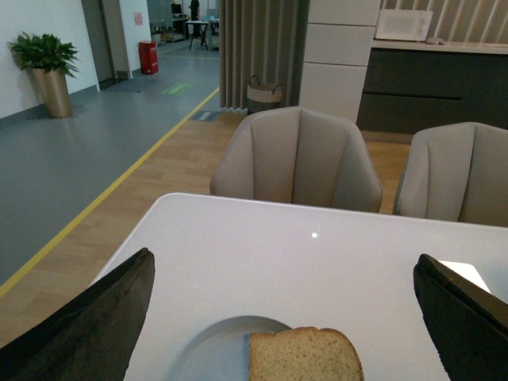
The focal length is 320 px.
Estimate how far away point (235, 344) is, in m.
0.448
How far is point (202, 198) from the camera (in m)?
0.858
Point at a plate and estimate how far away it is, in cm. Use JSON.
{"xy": [216, 356], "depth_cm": 43.4}
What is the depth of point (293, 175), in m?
0.889
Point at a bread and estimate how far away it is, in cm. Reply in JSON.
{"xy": [307, 353], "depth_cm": 39.0}
